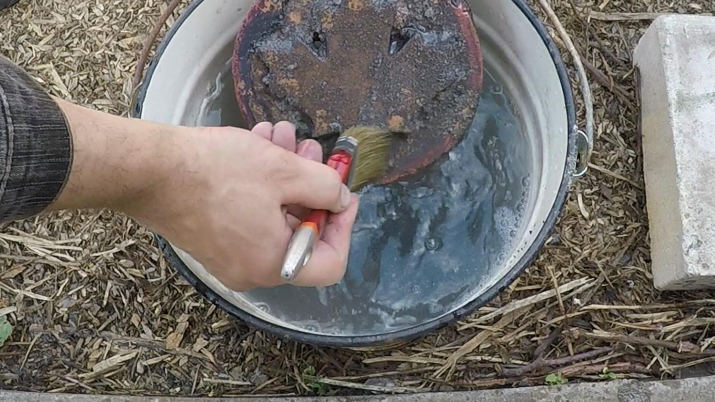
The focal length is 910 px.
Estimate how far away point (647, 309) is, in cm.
77.3
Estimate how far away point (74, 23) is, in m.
0.878
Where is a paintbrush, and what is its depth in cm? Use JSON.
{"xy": [353, 173], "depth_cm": 62.2}
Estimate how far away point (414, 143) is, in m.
0.678
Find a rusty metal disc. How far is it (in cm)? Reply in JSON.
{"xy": [362, 58], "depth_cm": 67.8}
